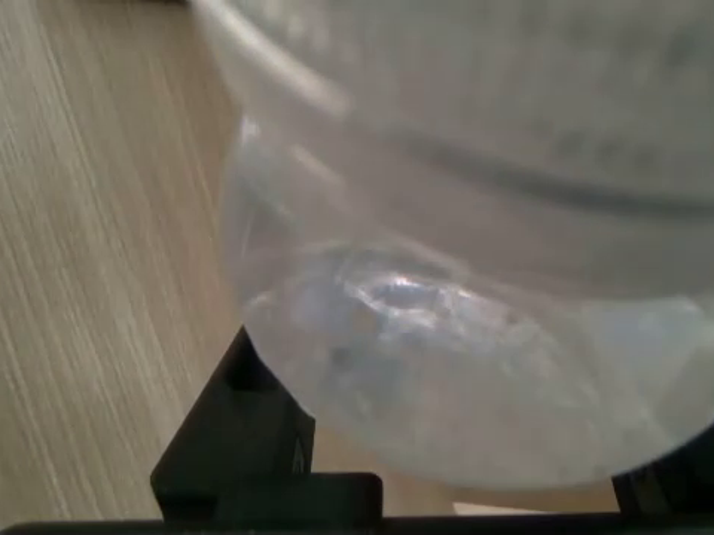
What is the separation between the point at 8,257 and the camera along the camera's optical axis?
0.302m

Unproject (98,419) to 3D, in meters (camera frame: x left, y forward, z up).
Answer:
(0.158, 0.314, -0.094)

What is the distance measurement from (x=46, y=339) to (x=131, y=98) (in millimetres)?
183

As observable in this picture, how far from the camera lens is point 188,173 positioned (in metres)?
0.390

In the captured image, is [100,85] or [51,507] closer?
[51,507]

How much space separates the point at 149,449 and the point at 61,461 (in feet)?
0.158

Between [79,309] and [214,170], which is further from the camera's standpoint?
[214,170]

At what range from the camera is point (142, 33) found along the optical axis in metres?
0.394

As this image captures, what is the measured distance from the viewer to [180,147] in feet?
1.283

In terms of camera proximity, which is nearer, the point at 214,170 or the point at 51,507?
the point at 51,507

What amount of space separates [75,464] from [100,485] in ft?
0.065

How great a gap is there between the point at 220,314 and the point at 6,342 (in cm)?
13.0

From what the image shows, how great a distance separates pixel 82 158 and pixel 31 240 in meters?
0.066

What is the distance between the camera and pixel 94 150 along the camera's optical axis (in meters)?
0.348

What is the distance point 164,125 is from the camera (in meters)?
0.386

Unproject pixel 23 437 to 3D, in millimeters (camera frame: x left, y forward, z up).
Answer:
(187, 289, -96)

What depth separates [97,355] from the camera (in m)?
0.321

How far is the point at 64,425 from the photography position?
302 millimetres

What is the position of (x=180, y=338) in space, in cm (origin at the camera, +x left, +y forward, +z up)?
(12.3, 35.6, -5.0)

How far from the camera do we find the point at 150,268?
1.161ft

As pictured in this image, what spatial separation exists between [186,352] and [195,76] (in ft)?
0.748
